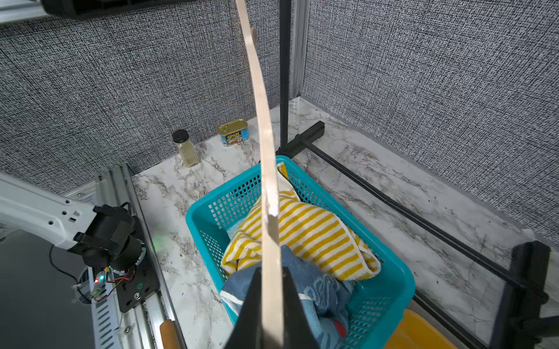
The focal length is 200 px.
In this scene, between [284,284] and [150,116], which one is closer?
[284,284]

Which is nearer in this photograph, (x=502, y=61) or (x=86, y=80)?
(x=502, y=61)

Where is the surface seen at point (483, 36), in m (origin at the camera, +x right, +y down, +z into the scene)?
(0.438, -0.256, 0.403)

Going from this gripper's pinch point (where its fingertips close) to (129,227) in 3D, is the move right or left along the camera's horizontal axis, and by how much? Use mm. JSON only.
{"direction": "left", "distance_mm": 278}

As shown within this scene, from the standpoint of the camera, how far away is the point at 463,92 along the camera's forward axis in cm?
46.5

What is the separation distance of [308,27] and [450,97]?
519 millimetres

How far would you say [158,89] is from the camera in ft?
1.916

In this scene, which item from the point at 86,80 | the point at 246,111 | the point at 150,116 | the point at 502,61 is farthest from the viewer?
the point at 246,111

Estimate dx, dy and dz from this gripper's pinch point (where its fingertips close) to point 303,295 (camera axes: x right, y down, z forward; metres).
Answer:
(0.041, 0.108, 0.168)

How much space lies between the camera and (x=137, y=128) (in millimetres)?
603

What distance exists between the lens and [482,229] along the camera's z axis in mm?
467

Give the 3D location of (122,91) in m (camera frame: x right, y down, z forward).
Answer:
(-0.409, -0.199, 0.532)

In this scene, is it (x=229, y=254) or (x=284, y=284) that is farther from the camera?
(x=229, y=254)

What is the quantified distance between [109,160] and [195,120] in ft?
0.930

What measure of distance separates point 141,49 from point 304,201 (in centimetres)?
55.7

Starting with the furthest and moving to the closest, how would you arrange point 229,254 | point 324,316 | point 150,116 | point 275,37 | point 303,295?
point 275,37
point 150,116
point 229,254
point 324,316
point 303,295

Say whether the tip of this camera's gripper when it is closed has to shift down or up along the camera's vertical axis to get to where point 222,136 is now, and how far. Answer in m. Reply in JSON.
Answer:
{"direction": "up", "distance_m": 0.152}

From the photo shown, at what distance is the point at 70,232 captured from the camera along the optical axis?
0.308 meters

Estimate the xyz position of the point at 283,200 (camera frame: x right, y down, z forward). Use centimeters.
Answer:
(2.3, 6.0, 41.1)

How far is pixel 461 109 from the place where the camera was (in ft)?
1.572

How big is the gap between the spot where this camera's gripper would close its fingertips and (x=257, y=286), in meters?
0.020

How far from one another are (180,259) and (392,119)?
0.709 metres

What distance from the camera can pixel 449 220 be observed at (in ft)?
1.589

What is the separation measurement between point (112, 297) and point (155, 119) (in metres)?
0.453

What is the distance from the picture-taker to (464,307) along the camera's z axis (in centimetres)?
37.1

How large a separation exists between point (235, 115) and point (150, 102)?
0.986 ft

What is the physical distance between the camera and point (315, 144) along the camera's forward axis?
676mm
